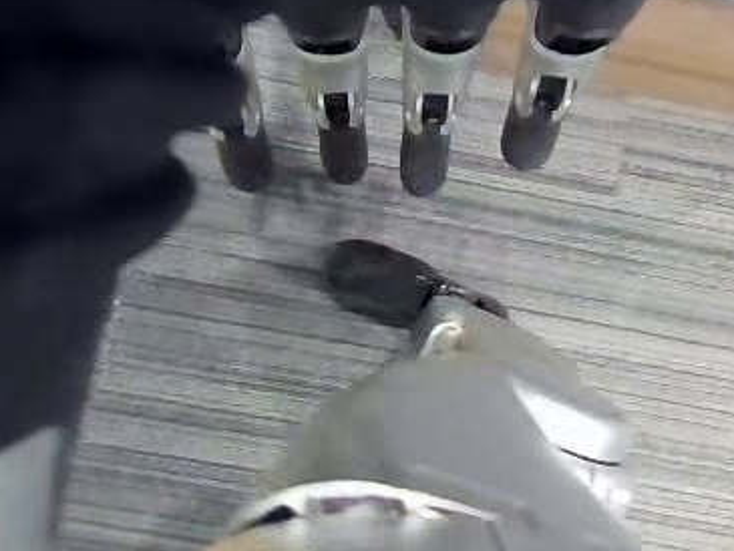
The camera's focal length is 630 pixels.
(1) Which is the more distant of point [395, 260] and point [541, 97]? Answer in a sentence.
Solution: Point [395, 260] is the farther one.
(2) How far off is point [644, 326] from point [123, 310]? Answer in a sentence.
Solution: It's about 484 millimetres.
(3) Tell me the distance from the viewpoint to point [117, 445]. Answer in a sentence.
Solution: I'd say 564 millimetres.
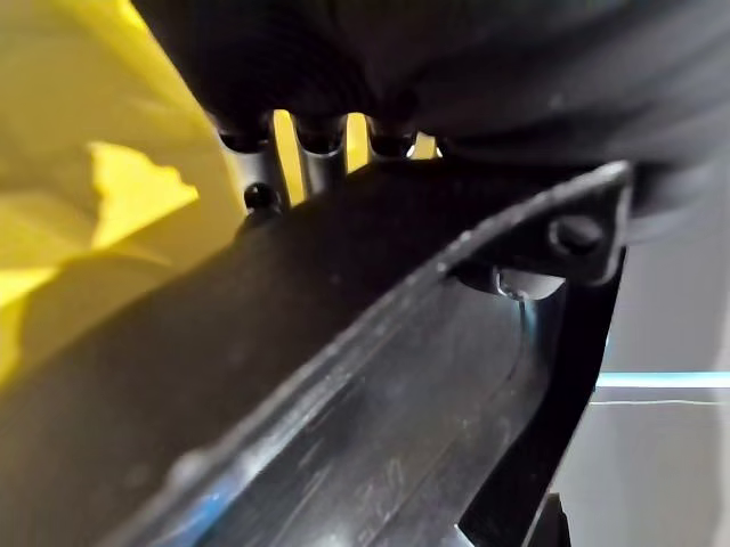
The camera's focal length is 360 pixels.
(4) Which is the more distant of point [370, 352] and point [193, 287]? Answer in a sentence.
Solution: Point [370, 352] is the farther one.
(5) How far off is point [572, 162] from point [418, 431]? Answer in a sentence.
Solution: It's about 103 millimetres.
(6) Tell me the distance from the viewpoint to point [79, 394]. Answer in a sentence.
Solution: I'd say 52 millimetres.
